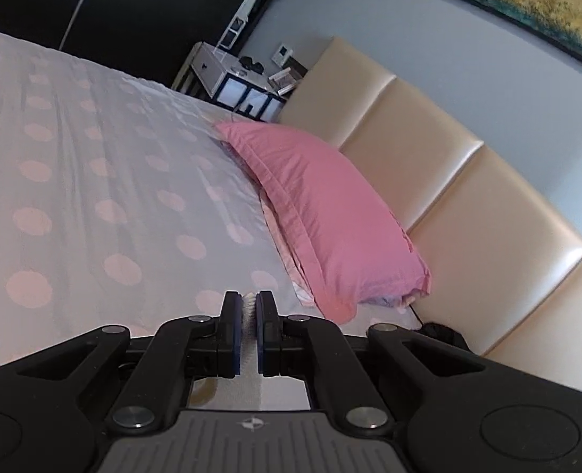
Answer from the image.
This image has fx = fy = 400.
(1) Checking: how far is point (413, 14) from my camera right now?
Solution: Estimated at 148.2 centimeters.
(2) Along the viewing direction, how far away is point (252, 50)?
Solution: The depth is 234.4 centimeters.
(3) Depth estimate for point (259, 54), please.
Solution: Estimated at 227.4 centimeters.
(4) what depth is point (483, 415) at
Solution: I'd estimate 6.0 centimeters.
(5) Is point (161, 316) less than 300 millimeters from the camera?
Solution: Nope
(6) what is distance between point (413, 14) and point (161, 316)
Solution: Around 157.9 centimeters.
